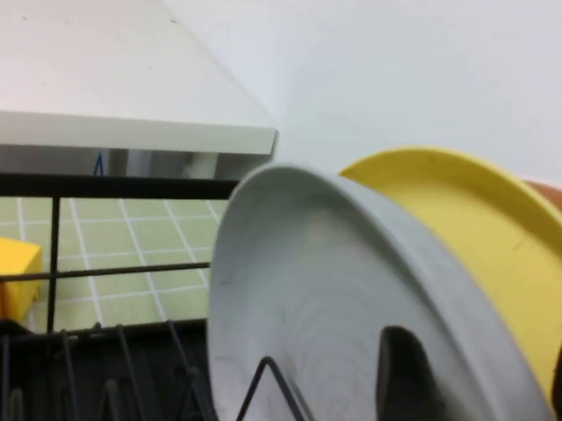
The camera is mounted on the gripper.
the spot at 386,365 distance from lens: 9.6 centimetres.
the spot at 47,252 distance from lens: 40.3 centimetres.
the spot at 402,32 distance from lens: 43.2 centimetres.
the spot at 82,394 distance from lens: 28.1 centimetres.
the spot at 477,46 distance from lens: 36.6 centimetres.
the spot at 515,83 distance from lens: 34.1 centimetres.
